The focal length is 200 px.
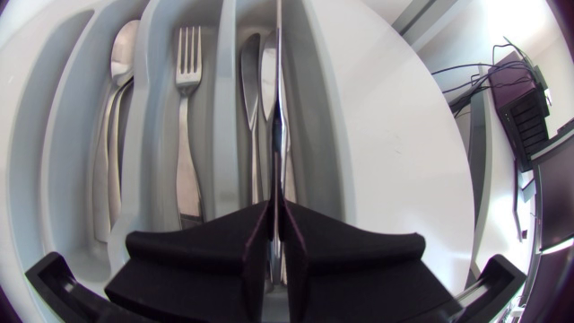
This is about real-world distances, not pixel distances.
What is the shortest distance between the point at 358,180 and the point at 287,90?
9.7 centimetres

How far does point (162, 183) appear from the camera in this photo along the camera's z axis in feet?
0.41

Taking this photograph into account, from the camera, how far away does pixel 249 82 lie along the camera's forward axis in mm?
160

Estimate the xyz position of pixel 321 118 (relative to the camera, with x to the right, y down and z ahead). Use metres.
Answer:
(0.026, -0.020, 0.121)

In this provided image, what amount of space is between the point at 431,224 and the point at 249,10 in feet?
0.97

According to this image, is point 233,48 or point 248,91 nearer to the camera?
point 233,48

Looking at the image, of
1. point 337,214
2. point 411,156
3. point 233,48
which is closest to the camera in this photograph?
point 337,214

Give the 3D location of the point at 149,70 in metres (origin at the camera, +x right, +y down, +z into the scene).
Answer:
(-0.094, -0.059, 0.118)

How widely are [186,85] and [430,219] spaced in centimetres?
28.0

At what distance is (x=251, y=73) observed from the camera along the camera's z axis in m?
0.16

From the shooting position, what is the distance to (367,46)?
0.736 feet

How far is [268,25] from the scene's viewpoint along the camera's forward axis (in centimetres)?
17.6

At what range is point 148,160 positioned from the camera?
0.391ft

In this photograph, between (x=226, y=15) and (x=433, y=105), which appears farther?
(x=433, y=105)

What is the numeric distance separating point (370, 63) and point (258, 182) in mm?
195

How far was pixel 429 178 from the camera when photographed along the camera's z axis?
188 millimetres

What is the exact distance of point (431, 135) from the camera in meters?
0.21
